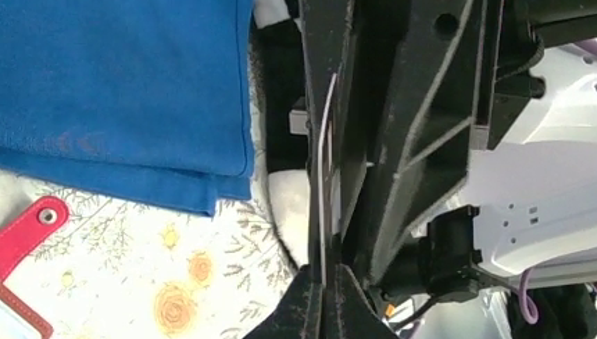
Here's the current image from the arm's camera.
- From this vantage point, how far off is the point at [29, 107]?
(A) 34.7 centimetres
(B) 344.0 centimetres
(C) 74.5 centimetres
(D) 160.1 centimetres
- (A) 34.7 centimetres
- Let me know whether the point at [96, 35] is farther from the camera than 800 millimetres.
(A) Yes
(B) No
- (B) No
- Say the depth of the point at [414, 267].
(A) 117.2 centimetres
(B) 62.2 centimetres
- (B) 62.2 centimetres
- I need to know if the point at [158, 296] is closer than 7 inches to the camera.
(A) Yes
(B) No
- (B) No
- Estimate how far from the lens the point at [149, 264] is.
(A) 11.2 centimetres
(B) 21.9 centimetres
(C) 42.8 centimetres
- (C) 42.8 centimetres
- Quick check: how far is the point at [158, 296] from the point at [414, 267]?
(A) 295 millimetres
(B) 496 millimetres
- (A) 295 millimetres
